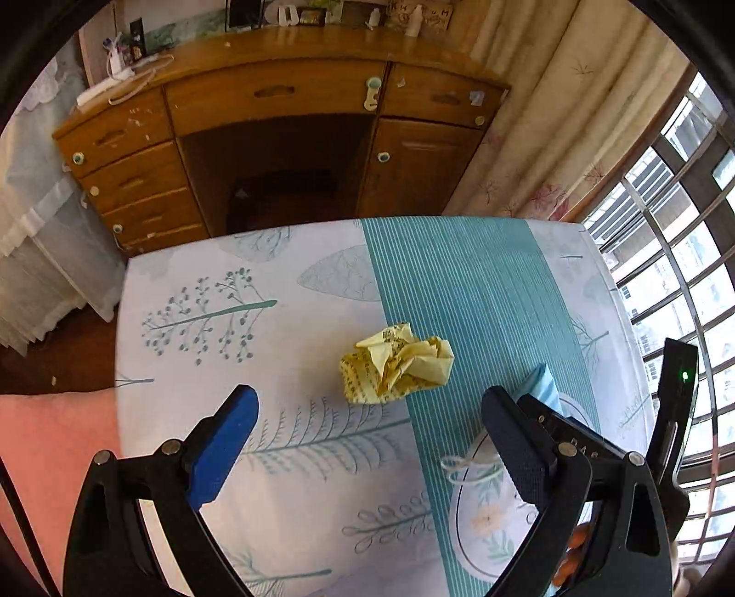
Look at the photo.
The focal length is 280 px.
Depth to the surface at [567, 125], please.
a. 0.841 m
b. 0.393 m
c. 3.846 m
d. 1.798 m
b
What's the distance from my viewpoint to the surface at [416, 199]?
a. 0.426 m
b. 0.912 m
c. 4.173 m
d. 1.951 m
b
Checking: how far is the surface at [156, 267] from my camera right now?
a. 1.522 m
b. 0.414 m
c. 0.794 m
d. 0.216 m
d
